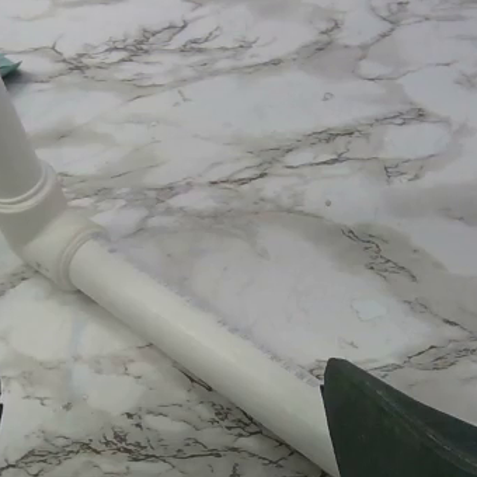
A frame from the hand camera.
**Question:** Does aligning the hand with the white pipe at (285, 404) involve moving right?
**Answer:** yes

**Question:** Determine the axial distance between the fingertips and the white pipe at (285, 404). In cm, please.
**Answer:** 1.8 centimetres

